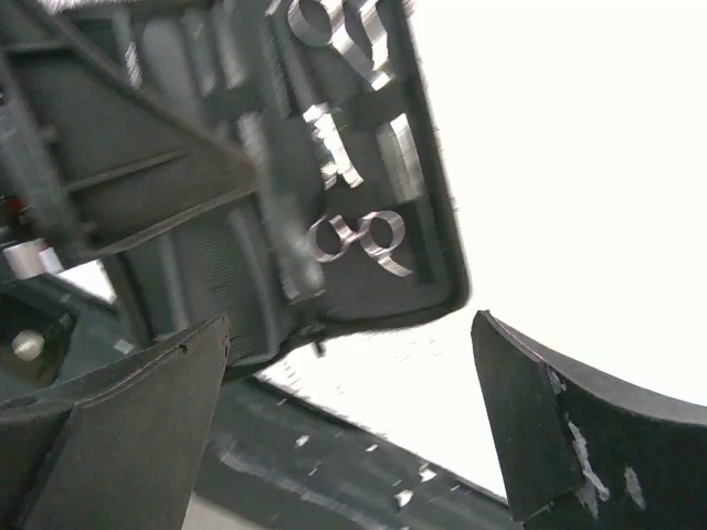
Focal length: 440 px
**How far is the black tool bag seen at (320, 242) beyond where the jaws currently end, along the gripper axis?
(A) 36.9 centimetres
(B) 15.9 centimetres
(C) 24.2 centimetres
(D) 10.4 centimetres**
(D)

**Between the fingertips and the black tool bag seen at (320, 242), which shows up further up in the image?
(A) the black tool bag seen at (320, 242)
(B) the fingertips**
(A)

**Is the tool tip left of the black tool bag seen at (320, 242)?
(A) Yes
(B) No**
(B)

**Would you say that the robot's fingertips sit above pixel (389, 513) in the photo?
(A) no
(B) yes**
(B)

